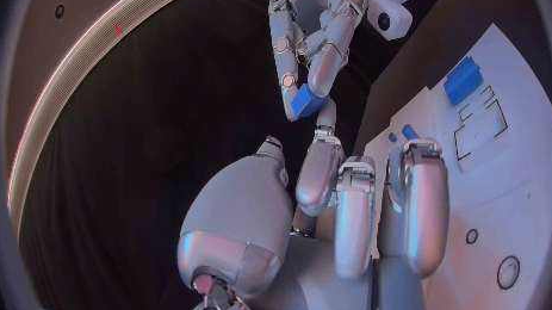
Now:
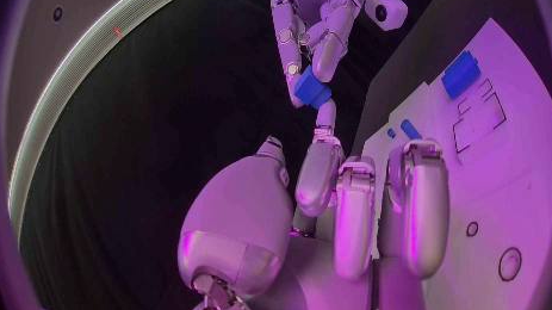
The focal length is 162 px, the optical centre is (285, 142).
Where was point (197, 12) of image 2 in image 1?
[199, 11]
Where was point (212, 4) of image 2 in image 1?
[214, 3]
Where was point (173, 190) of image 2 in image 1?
[173, 189]
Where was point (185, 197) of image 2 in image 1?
[185, 196]
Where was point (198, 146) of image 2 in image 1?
[199, 145]
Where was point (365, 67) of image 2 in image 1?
[366, 69]
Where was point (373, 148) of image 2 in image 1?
[374, 151]
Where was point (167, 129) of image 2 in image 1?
[168, 128]
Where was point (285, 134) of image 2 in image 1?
[285, 134]
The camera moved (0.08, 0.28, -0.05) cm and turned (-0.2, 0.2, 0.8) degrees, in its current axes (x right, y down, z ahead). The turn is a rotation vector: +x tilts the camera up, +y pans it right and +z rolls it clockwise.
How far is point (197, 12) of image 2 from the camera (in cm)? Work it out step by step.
Match in image 1: (199, 11)
Lens distortion: too large to triangulate
Depth by eye ≈ 97.6 cm
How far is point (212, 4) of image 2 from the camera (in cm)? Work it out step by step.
Match in image 1: (214, 3)
Lens distortion: too large to triangulate
Depth by eye ≈ 103.0 cm
